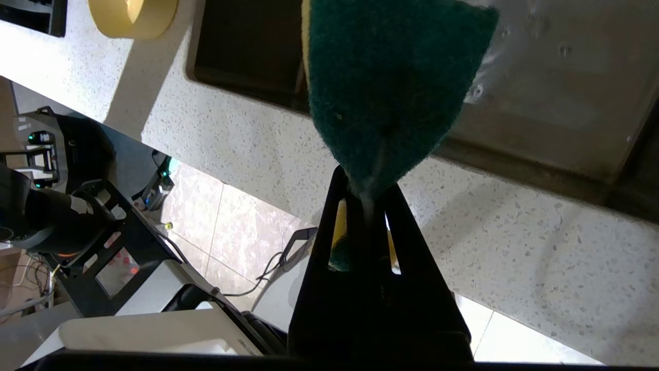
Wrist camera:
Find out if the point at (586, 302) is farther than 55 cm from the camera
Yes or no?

No.

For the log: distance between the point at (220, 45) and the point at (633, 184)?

51.9 cm.

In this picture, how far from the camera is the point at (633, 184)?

36.5 cm.

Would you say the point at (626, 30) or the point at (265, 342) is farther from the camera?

The point at (265, 342).

